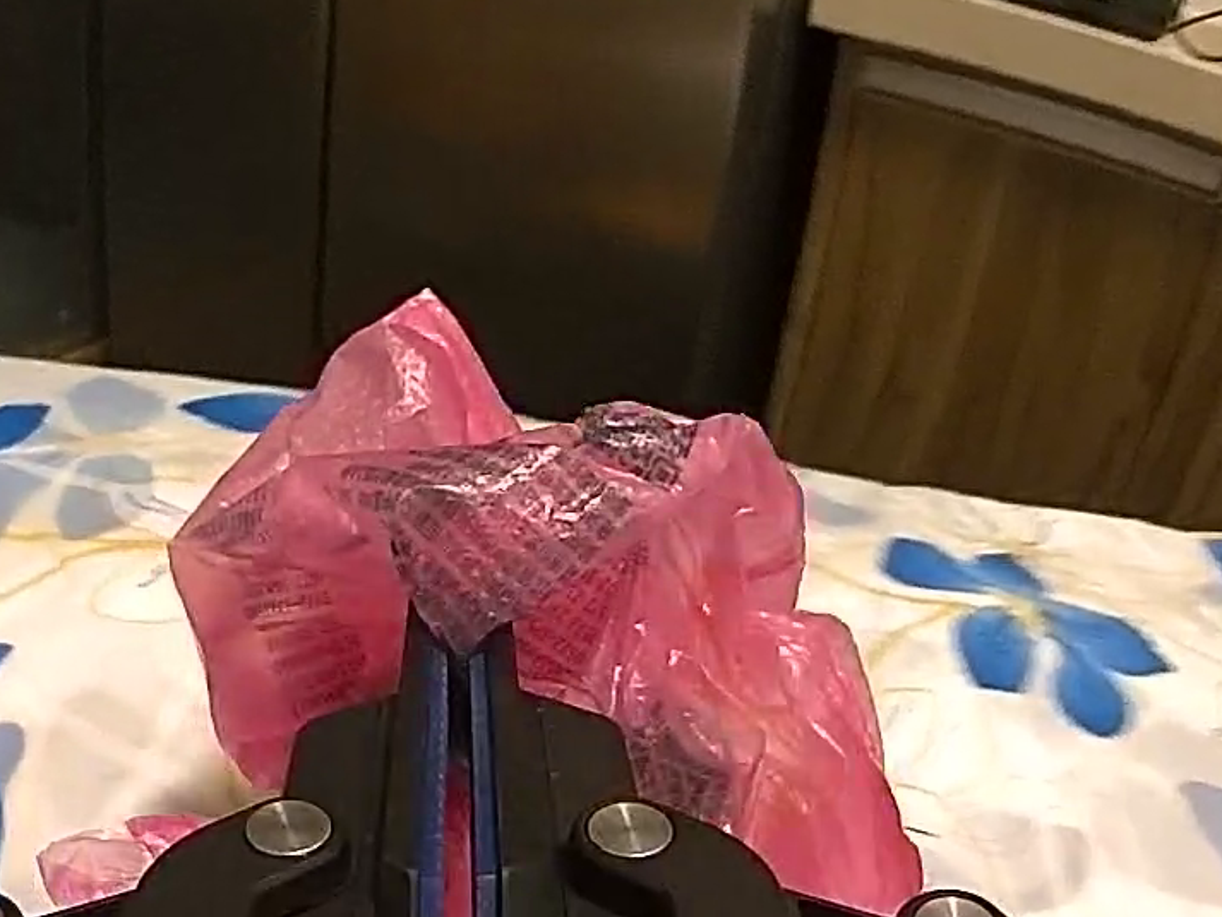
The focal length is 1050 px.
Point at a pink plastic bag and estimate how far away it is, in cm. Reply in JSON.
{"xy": [638, 544], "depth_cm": 11.7}
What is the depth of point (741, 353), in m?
0.813
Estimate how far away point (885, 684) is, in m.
0.235
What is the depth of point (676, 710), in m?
0.117
